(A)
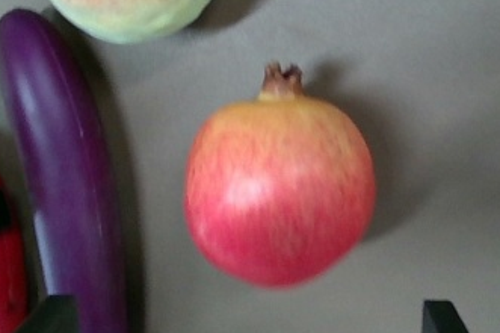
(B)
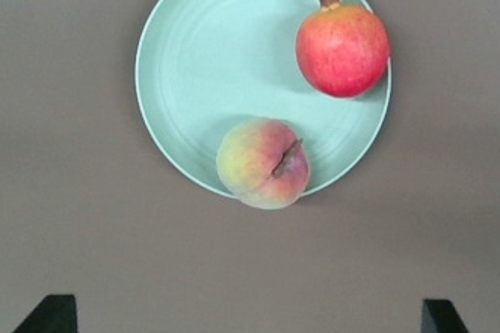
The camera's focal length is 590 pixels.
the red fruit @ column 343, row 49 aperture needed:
8 cm.
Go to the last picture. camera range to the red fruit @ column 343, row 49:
46 cm.
